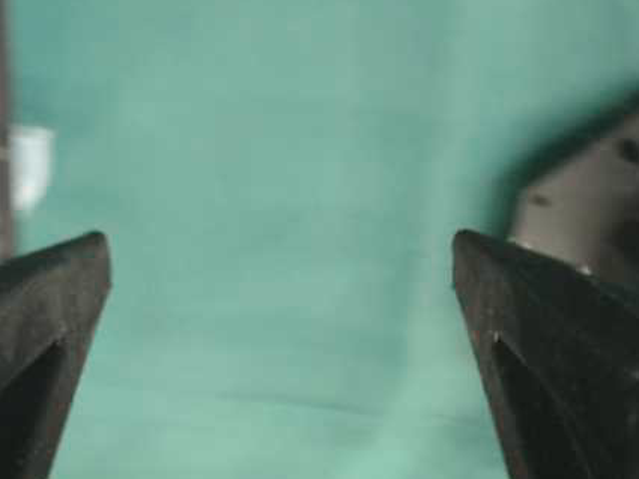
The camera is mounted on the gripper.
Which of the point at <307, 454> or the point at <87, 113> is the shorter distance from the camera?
The point at <87, 113>.
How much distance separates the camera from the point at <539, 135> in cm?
40.8 cm.
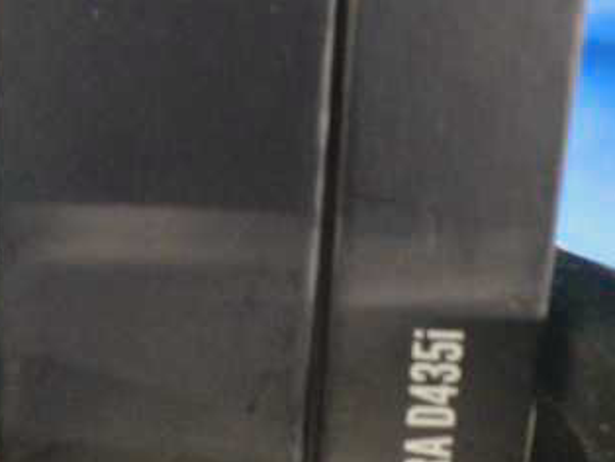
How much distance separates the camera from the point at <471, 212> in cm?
11.0 cm.
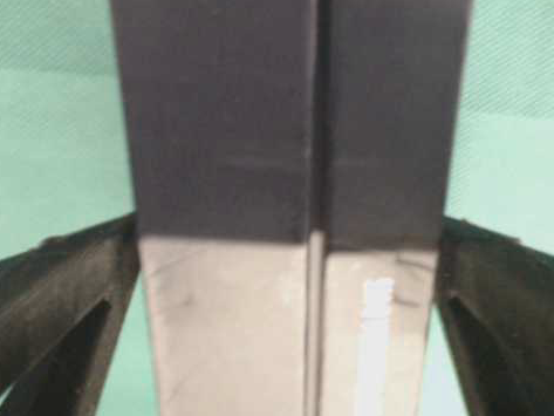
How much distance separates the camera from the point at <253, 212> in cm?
13.0 cm.
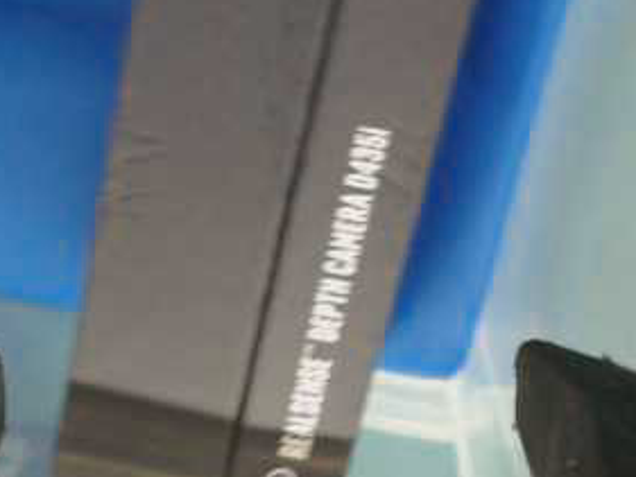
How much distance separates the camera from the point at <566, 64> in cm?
31.6 cm.
